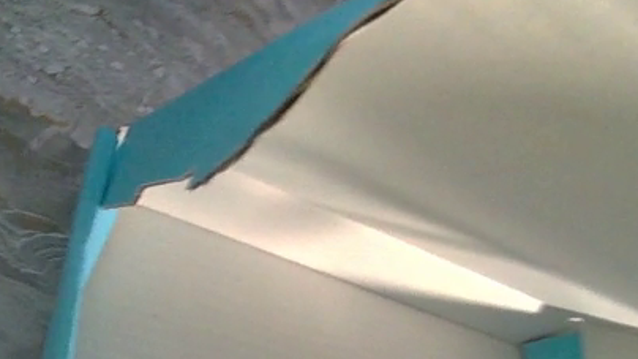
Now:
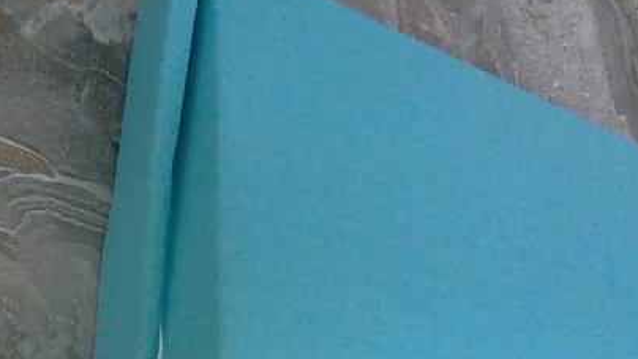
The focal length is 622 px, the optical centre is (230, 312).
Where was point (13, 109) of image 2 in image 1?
[31, 194]
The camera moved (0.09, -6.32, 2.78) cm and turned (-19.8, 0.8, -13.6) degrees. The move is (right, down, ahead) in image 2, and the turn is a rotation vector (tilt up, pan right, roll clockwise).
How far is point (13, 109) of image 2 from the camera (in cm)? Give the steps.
In image 1: (31, 194)
Lens distortion: small
Corrected for the turn = (31, 194) rotated by (19.8, -0.8, 13.6) degrees = (57, -110)
Parallax in y = -110 − 109 = -219 px
Pixels from centre = -110 − 312 = -422 px
Depth = (focal length × move down − pixels from centre × move ahead) ÷ parallax = (622 × (-6.32) − (-422) × 2.78) ÷ (-219) = (-3931.04 − (-1173.16)) ÷ (-219) = -2757.88 ÷ (-219) = 12.6 cm
